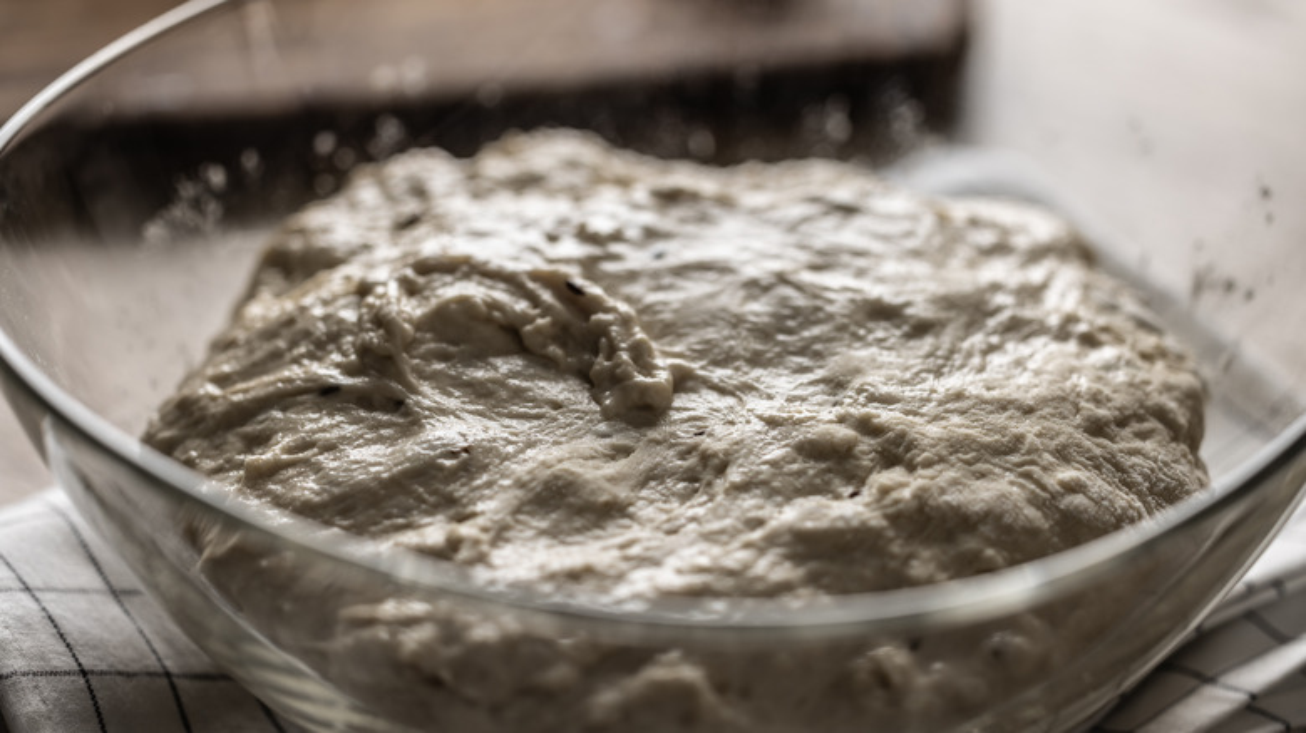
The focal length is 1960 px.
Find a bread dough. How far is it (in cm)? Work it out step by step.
Location: (690, 375)
Edge pixels: (213, 350), (1201, 400)
Apparent size = sqrt((1201 - 213)^2 + (400 - 350)^2) = 989 px
Actual size ≈ 18.5 cm
Distance = focal length * actual size / apparent size = 1960 * 18.5 / 989 = 36.7 cm
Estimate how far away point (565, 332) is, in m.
0.377
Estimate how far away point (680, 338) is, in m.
0.377
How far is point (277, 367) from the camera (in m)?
0.373
